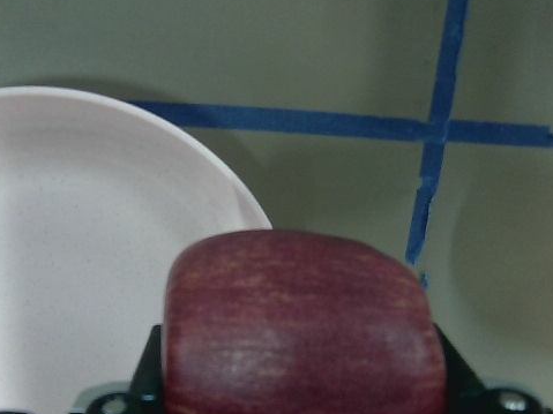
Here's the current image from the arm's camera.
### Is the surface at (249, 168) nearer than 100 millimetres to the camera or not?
no

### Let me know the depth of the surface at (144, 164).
It's roughly 21.9 centimetres from the lens.

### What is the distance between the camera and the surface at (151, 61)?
The surface at (151, 61) sits about 21.9 centimetres away.

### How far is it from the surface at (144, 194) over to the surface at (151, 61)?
The distance is about 5.4 centimetres.

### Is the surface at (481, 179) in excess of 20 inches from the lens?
no

